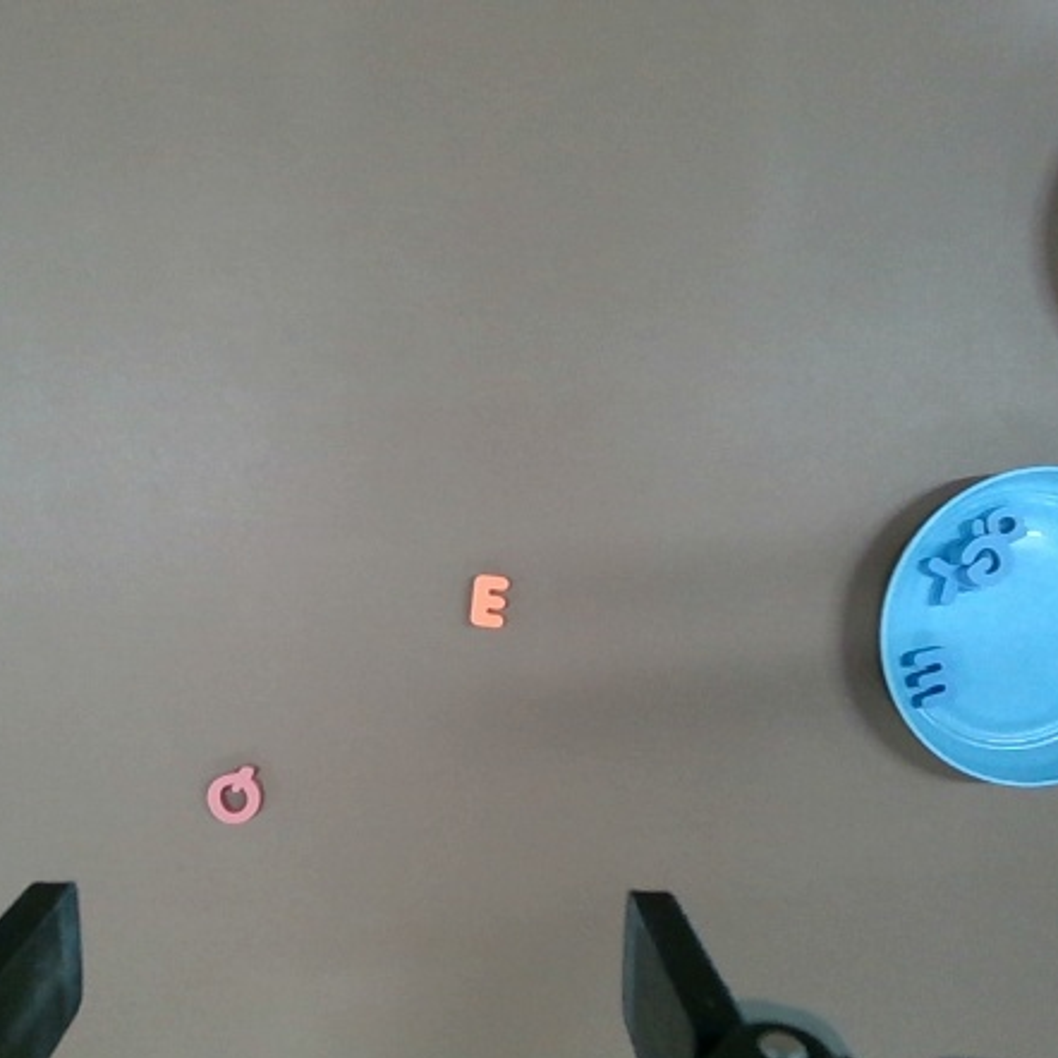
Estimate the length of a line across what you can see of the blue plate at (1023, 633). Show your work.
Physical size: about 19.6 cm
Edges: (1025, 470), (1025, 783)
Size in pixels = 783 - 470 = 313 px
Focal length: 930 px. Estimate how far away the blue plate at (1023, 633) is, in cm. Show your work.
Distance = focal length * physical size / size in pixels = 930 * 19.6 / 313 = 58.2 cm
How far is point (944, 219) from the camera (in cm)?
56.3
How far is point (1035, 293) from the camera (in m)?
0.569
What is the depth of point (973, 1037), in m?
0.613
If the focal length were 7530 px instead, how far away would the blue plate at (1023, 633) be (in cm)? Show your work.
Distance = focal length * physical size / size in pixels = 7530 * 19.6 / 313 = 471.5 cm
